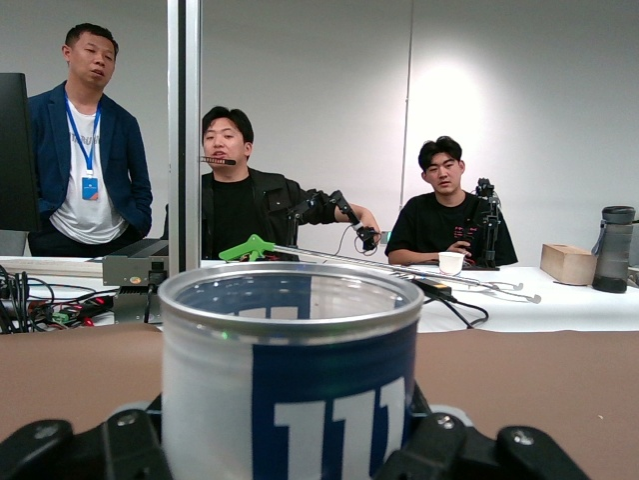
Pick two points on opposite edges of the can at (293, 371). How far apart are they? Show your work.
Real span ≈ 7.4 cm
Edges: (163, 371), (413, 371)
Span in the image = 413 − 163 = 250 px
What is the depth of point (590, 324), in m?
0.799
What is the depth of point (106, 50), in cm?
143.6
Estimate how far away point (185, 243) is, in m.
0.564
